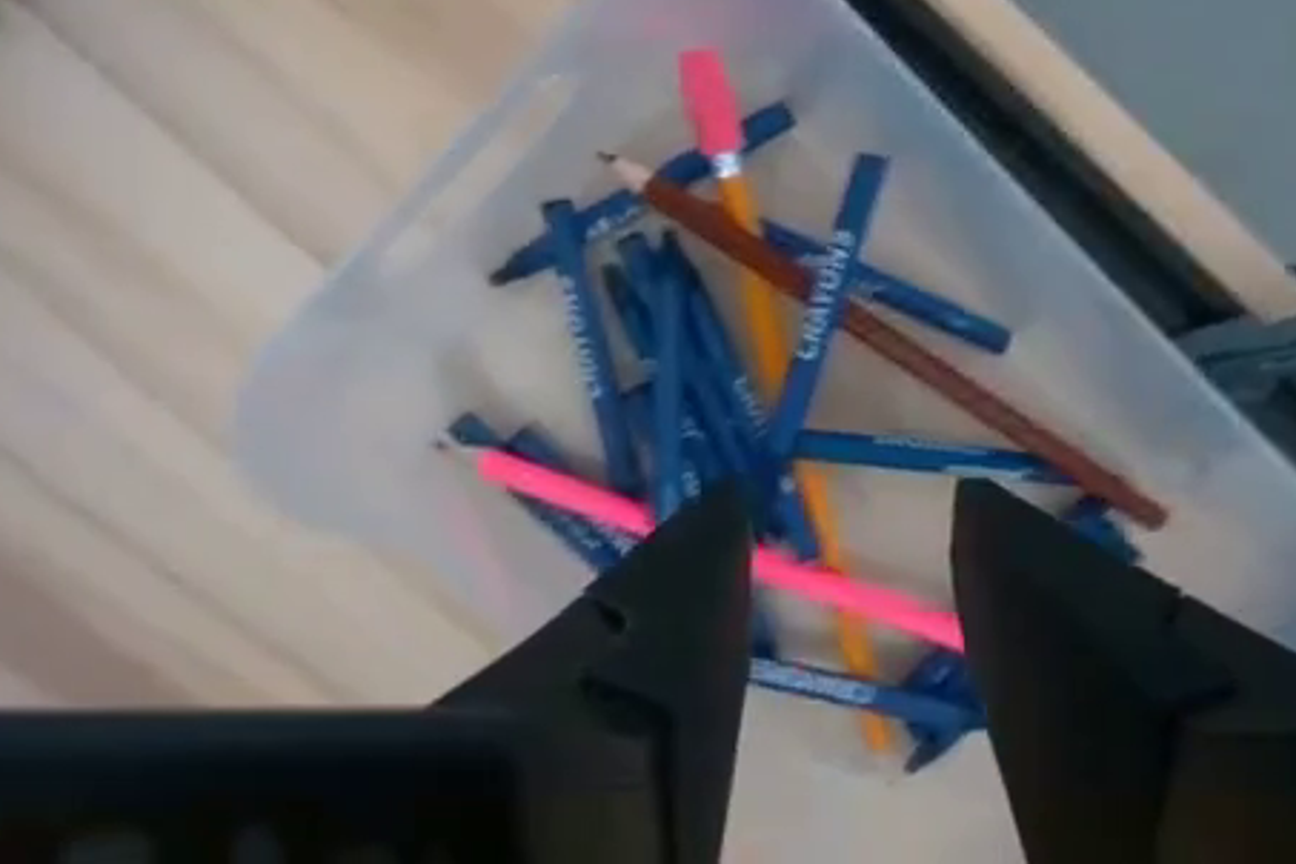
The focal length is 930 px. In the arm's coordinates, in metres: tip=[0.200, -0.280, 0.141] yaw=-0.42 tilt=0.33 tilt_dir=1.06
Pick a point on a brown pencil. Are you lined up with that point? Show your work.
Brown pencil: at (688, 210)
Going straight down, the gripper lands at: (799, 413)
Error right in the picture: about -0.027 m
Error up in the picture: about 0.049 m
Picture right, in the arm's axes = (cos(yaw), sin(yaw)) = (cos(-0.42), sin(-0.42)) = (0.913, -0.408)
Picture up, in the arm's axes = (-sin(yaw), cos(yaw)) = (0.408, 0.913)
Move = error right * picture right + error up * picture up = -0.027 * (0.913, -0.408) + 0.049 * (0.408, 0.913) = (-0.005, 0.056) m
Goal = tip + move = (0.200, -0.280) + (-0.005, 0.056) = (0.195, -0.224) m
Length of the move = sqrt((-0.005)^2 + 0.056^2) = 0.056 m
Lined up (within 0.02 m)? 0.056 >= 0.02, so no
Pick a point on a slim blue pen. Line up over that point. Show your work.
Slim blue pen: at (562, 218)
Going straight down, the gripper lands at: (799, 413)
Error right in the picture: about -0.058 m
Error up in the picture: about 0.047 m
Picture right, in the arm's axes = (cos(yaw), sin(yaw)) = (cos(-0.42), sin(-0.42)) = (0.913, -0.408)
Picture up, in the arm's axes = (-sin(yaw), cos(yaw)) = (0.408, 0.913)
Move = error right * picture right + error up * picture up = -0.058 * (0.913, -0.408) + 0.047 * (0.408, 0.913) = (-0.034, 0.067) m
Goal = tip + move = (0.200, -0.280) + (-0.034, 0.067) = (0.166, -0.213) m
Length of the move = sqrt((-0.034)^2 + 0.067^2) = 0.075 m
Lined up before the move (within 0.02 m)? 0.075 >= 0.02, so no
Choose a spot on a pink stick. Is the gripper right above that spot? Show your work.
Pink stick: at (530, 479)
Going straight down, the gripper lands at: (799, 413)
Error right in the picture: about -0.067 m
Error up in the picture: about -0.018 m
Picture right, in the arm's axes = (cos(yaw), sin(yaw)) = (cos(-0.42), sin(-0.42)) = (0.913, -0.408)
Picture up, in the arm's axes = (-sin(yaw), cos(yaw)) = (0.408, 0.913)
Move = error right * picture right + error up * picture up = -0.067 * (0.913, -0.408) + (-0.018) * (0.408, 0.913) = (-0.069, 0.011) m
Goal = tip + move = (0.200, -0.280) + (-0.069, 0.011) = (0.131, -0.269) m
Length of the move = sqrt((-0.069)^2 + 0.011^2) = 0.070 m
Lined up (within 0.02 m)? 0.070 >= 0.02, so no
